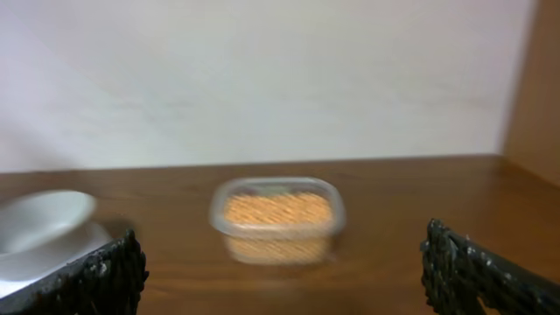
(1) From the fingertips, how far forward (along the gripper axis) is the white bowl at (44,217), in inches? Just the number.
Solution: 8.7
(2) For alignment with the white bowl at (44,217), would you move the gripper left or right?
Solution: left
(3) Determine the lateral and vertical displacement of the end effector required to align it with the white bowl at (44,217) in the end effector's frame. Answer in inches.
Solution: 11.9 left; 5.9 down
